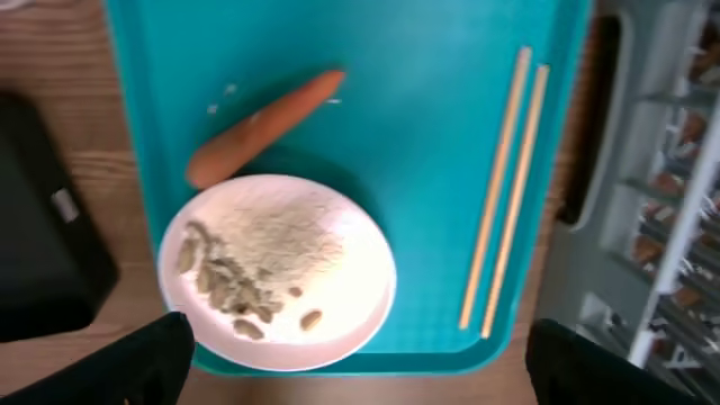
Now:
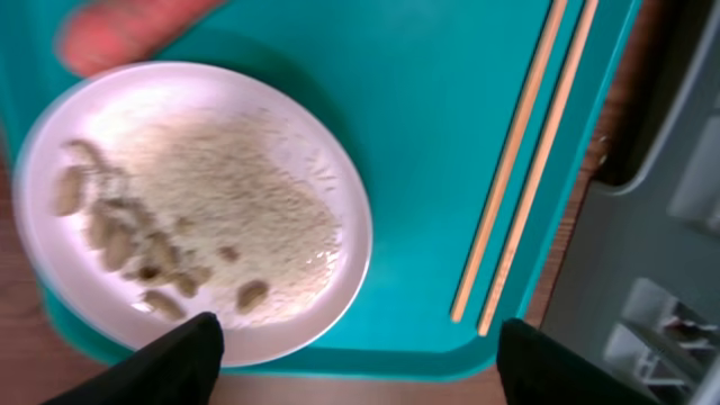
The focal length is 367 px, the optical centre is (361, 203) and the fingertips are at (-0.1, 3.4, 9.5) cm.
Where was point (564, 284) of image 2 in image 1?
[543, 295]
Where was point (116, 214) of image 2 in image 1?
[218, 269]
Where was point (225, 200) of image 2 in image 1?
[292, 256]
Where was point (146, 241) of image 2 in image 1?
[238, 286]
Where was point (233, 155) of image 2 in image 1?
[294, 225]
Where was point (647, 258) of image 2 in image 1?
[592, 278]
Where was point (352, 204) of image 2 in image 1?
[379, 252]
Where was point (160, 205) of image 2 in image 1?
[247, 261]
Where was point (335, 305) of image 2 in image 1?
[372, 323]
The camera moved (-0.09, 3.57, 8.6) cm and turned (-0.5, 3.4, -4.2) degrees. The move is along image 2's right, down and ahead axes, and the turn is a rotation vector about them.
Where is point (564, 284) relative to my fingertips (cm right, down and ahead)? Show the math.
In image 1: (543, 295)
Lens distortion: small
Corrected for the turn = (543, 295) rotated by (0.5, -3.4, 4.2) degrees = (509, 301)
Shift in x = 509 - 564 = -55 px
Pixels from centre = 509 - 361 = 148 px
Depth = (focal length * move right - pixels from centre * move ahead) / shift = (367 * (-0.09) - 148 * 8.6) / (-55) = (-33.03 - 1272.8) / (-55) = -1305.83 / (-55) = 23.7 cm
Right of the camera = (x - centre x) * depth / focal length = (564 - 361) * 23.7 / 367 = 13.1 cm
Down from the camera = (y - centre y) * depth / focal length = (284 - 203) * 23.7 / 367 = 5.2 cm
Offset = (right, down, depth) - fingertips = (13.1, 5.2, 23.7) - (-0.1, 3.4, 9.5) = (13.2, 1.8, 14.2) cm
Would closing now pinch that exact spot? no
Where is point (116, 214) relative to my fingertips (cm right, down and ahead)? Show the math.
In image 1: (218, 269)
Lens distortion: small
Corrected for the turn = (218, 269) rotated by (0.5, -3.4, 4.2) degrees = (188, 256)
Shift in x = 188 - 116 = 72 px
Pixels from centre = 188 - 361 = -173 px
Depth = (focal length * move right - pixels from centre * move ahead) / shift = (367 * (-0.09) - (-173) * 8.6) / 72 = (-33.03 - (-1487.8)) / 72 = 1454.77 / 72 = 20.2 cm
Right of the camera = (x - centre x) * depth / focal length = (116 - 361) * 20.2 / 367 = -13.5 cm
Down from the camera = (y - centre y) * depth / focal length = (214 - 203) * 20.2 / 367 = 0.6 cm
Offset = (right, down, depth) - fingertips = (-13.5, 0.6, 20.2) - (-0.1, 3.4, 9.5) = (-13.4, -2.8, 10.7) cm
Would closing now pinch that exact spot? no
